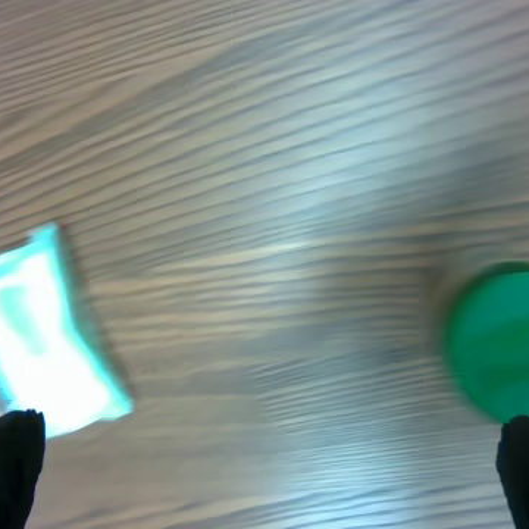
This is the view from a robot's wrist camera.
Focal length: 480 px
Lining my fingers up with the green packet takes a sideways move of 16 centimetres left.
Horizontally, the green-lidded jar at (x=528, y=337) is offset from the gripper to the right.
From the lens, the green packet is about 30 centimetres away.
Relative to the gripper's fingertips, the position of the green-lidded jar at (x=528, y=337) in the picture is higher.
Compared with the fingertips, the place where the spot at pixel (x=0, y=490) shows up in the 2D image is lower.
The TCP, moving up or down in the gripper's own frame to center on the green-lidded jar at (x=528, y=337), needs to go 3 centimetres down.
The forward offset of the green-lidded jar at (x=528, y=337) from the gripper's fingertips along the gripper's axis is 9 centimetres.
